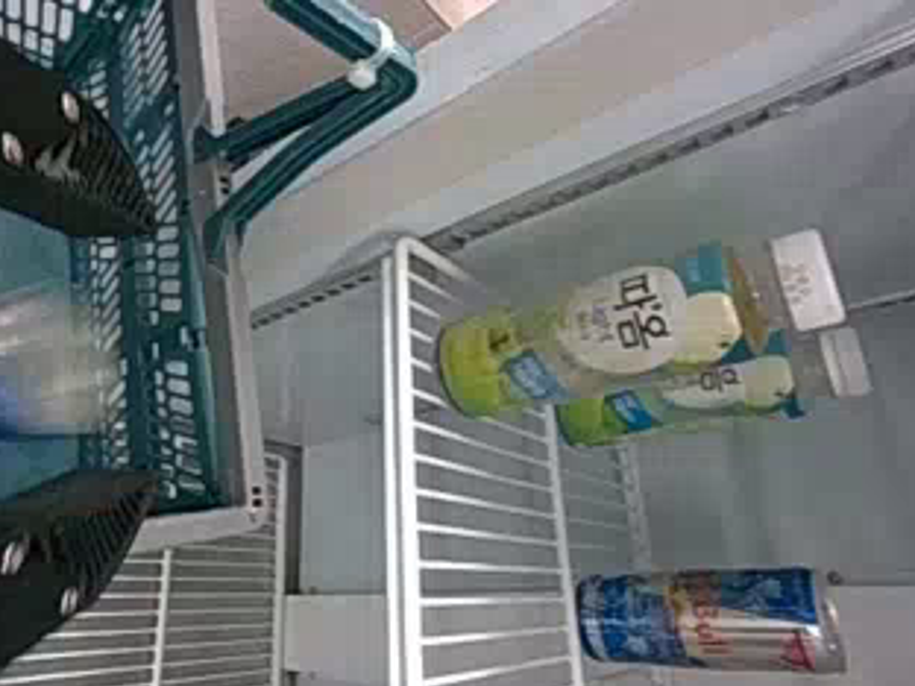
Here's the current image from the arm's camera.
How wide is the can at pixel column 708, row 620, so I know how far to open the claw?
5.0 centimetres
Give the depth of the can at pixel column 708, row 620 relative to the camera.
34.9 centimetres
